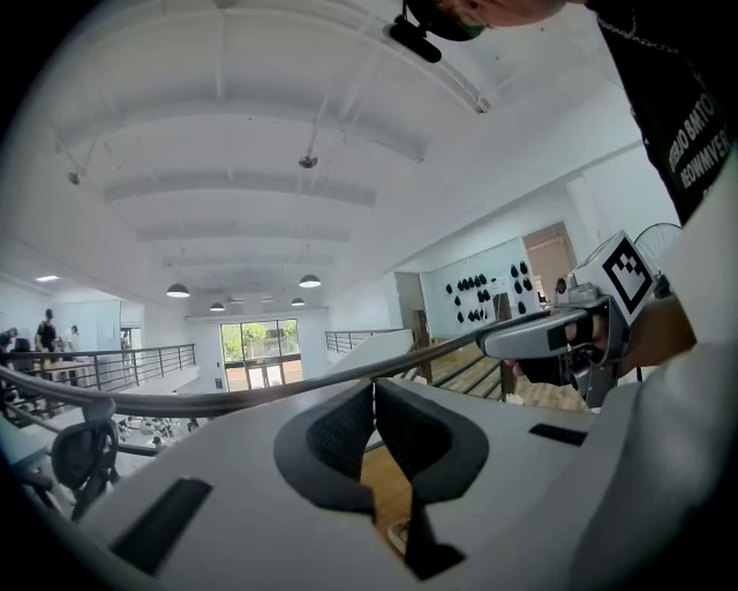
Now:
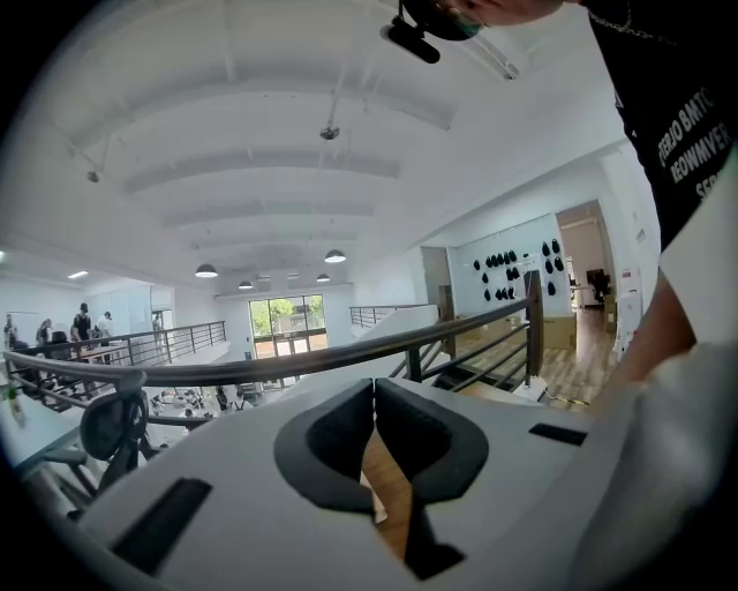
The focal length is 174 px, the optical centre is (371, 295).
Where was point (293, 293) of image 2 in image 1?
[266, 317]
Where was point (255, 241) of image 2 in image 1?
[230, 263]
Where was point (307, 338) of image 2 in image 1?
[280, 365]
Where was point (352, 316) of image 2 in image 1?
[327, 341]
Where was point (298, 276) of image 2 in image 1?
[272, 300]
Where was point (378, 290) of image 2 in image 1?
[354, 315]
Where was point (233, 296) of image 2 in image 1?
[204, 318]
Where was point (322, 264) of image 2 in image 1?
[297, 289]
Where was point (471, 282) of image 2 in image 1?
[444, 305]
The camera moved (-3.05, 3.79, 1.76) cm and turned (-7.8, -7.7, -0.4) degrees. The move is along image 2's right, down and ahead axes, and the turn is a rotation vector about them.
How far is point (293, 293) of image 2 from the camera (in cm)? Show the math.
In image 1: (266, 317)
Lens distortion: too large to triangulate
Estimated depth ≈ 607.2 cm
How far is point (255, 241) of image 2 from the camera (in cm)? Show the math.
In image 1: (230, 263)
Lens distortion: too large to triangulate
Estimated depth ≈ 424.4 cm
